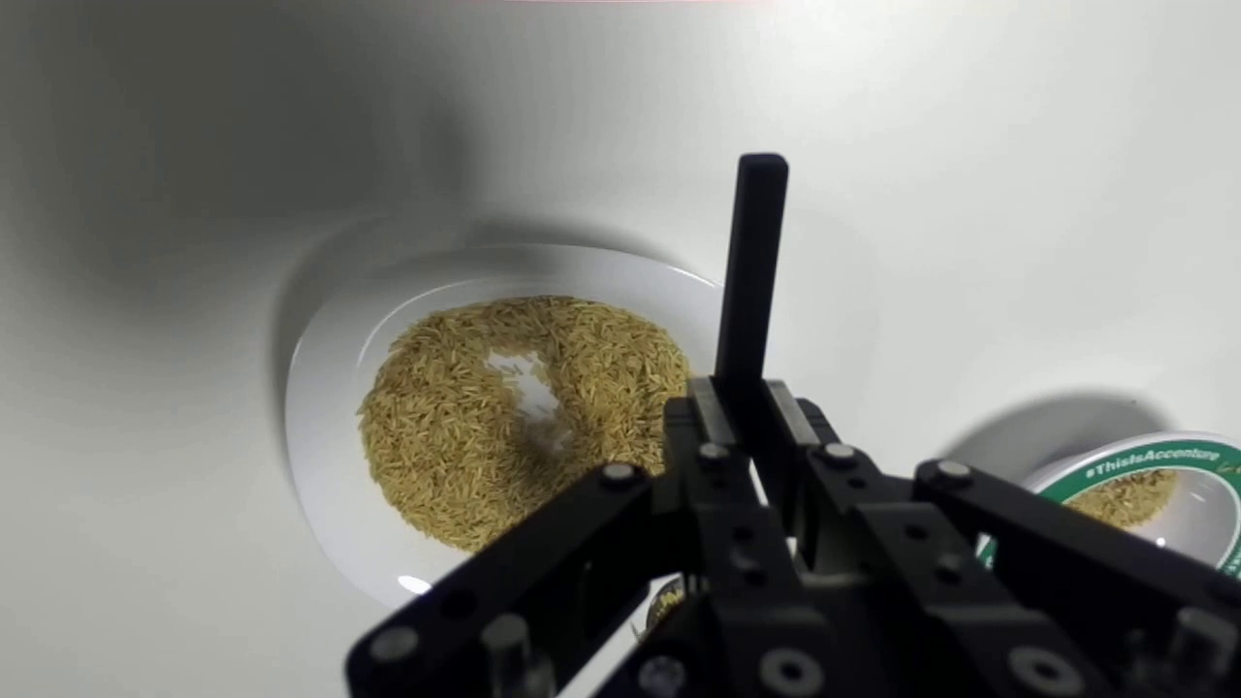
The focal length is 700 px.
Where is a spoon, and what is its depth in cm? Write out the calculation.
Location: (755, 262)
Opposite edges: (726, 282), (773, 287)
Size in pixels = sqrt((773 - 726)^2 + (287 - 282)^2) = 47 px
Actual size: about 1.1 cm
Distance = focal length * actual size / size in pixels = 700 * 1.1 / 47 = 16.4 cm
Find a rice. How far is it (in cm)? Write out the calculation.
Location: (446, 437)
Opposite edges: (369, 469), (672, 338)
Size in pixels = sqrt((672 - 369)^2 + (469 - 338)^2) = 330 px
Actual size: about 15.4 cm
Distance = focal length * actual size / size in pixels = 700 * 15.4 / 330 = 32.7 cm
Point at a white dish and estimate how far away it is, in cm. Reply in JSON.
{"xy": [325, 456], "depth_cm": 31.8}
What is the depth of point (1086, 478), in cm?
34.3
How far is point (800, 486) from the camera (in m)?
0.135
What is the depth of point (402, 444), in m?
0.326
